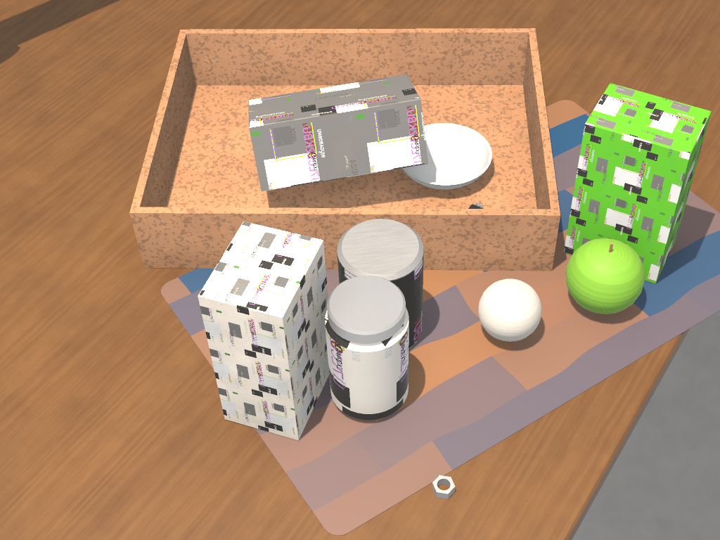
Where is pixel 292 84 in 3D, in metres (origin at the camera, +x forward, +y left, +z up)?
(1.205, 0.080, 0.218)

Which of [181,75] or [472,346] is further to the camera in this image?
[181,75]

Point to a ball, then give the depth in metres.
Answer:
(510,310), 0.898 metres

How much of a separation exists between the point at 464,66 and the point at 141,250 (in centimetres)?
43.4

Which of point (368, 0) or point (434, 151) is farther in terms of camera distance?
point (368, 0)

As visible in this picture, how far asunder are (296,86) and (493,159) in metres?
0.259

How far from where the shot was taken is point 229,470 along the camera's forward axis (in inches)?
33.64

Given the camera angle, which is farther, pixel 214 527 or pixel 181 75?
pixel 181 75

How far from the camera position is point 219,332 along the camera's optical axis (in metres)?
0.795

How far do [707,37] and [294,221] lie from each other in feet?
2.014

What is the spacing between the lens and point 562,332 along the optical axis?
0.943m

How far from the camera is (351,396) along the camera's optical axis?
857 mm

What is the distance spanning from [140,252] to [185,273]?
4.8cm

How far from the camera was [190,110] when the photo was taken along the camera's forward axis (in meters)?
1.180

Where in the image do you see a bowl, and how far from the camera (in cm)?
(451, 157), 110.4 cm

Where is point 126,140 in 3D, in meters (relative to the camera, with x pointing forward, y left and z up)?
(1.152, 0.262, 0.146)

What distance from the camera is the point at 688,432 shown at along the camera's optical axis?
5.450ft

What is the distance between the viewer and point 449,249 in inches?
38.59

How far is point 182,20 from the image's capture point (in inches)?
51.63
